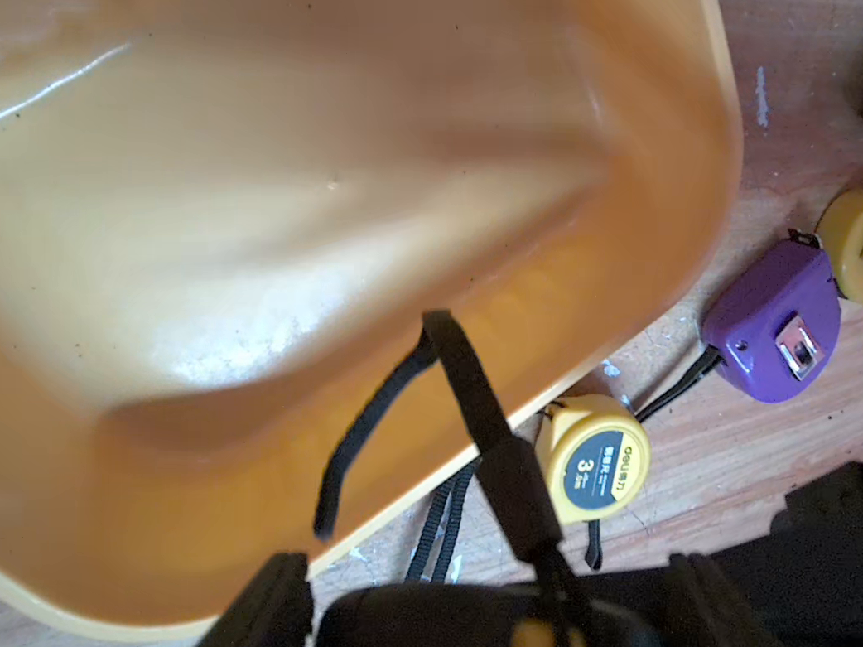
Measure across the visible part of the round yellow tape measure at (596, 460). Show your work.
Physical span ≈ 5.9 cm
Edges: (578, 396), (612, 513)
Span in the image = sqrt((612 - 578)^2 + (513 - 396)^2) = 122 px
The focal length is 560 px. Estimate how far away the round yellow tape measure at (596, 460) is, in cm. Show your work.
Distance = focal length * physical span / span in the image = 560 * 5.9 / 122 = 27.1 cm
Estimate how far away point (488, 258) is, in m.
0.24
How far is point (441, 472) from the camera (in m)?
0.18
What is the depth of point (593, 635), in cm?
7.3
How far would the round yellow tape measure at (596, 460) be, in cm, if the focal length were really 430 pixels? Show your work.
Distance = focal length * physical span / span in the image = 430 * 5.9 / 122 = 20.8 cm
